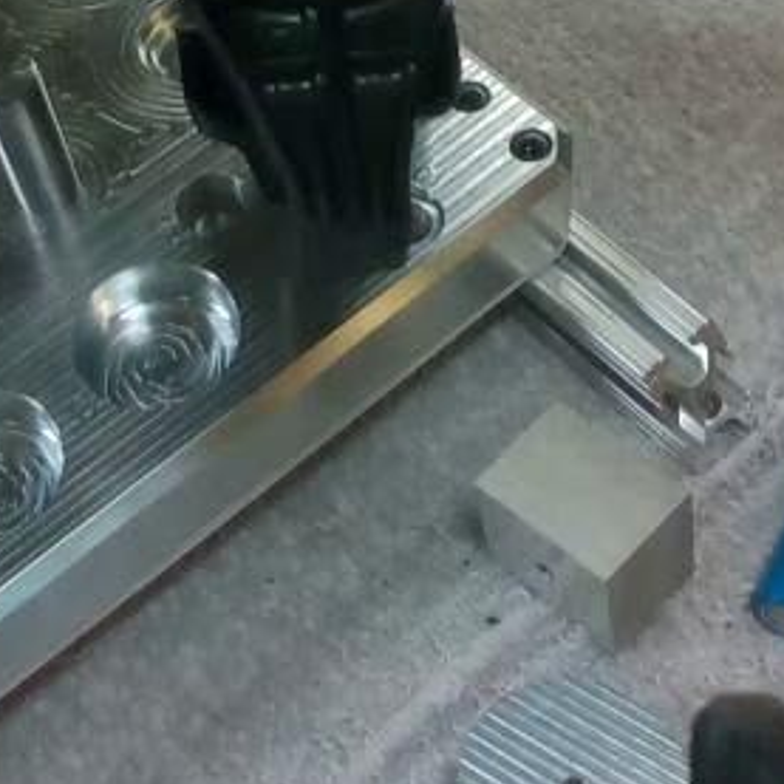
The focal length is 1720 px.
If the screen darkens row by row starting at the bottom, which of the metal block at <584, 519> or the grey ribbed disc goes dark first? -> the grey ribbed disc
Which side of centre, left or right, is the only one the grey ribbed disc is present in? -> right
